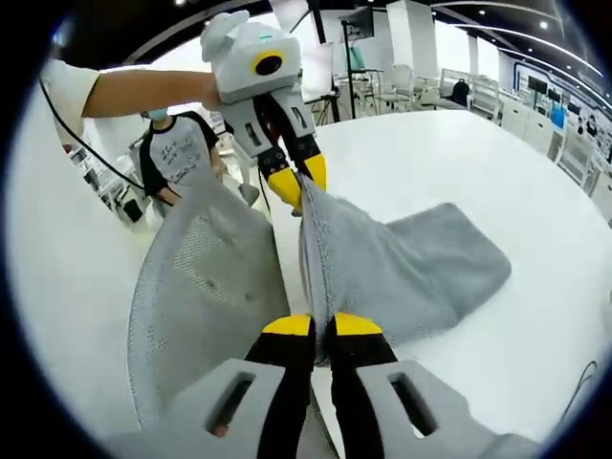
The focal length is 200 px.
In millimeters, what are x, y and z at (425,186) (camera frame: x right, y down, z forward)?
(245, -82, 404)

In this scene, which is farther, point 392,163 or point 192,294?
point 392,163

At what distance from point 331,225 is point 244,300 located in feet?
0.57

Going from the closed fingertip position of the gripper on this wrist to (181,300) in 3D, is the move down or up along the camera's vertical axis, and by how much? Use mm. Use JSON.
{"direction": "down", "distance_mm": 31}

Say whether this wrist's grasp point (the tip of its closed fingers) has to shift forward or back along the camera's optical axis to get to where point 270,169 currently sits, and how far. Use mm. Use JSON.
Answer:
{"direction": "forward", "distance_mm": 55}

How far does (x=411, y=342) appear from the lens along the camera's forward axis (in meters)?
0.20

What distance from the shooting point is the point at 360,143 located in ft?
1.99

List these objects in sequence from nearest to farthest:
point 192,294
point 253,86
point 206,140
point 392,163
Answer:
point 253,86 < point 192,294 < point 392,163 < point 206,140

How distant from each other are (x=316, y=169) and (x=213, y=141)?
1095mm

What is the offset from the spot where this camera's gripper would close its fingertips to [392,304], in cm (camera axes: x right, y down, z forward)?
(8.6, 4.8, 10.2)

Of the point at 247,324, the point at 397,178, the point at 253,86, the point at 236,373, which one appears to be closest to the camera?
the point at 236,373

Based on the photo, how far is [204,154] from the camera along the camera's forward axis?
0.91 metres

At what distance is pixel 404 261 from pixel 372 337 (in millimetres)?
210

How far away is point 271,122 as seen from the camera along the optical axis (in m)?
0.20

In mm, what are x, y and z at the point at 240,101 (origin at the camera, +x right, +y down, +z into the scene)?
(-75, -121, 164)

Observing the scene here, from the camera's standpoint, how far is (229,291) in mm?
238

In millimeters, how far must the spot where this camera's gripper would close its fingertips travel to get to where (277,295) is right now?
188

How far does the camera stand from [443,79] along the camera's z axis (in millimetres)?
2095

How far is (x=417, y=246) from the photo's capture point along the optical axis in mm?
295

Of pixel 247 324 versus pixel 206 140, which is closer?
pixel 247 324

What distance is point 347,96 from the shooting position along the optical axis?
1.97m

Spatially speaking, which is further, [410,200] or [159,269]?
[410,200]

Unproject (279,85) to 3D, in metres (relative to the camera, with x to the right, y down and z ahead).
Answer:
(-0.036, -0.134, 0.162)

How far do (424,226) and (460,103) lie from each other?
9.681 feet

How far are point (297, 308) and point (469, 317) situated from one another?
25.0cm

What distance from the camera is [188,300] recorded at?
0.18 metres

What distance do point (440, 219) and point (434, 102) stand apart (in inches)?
112.74
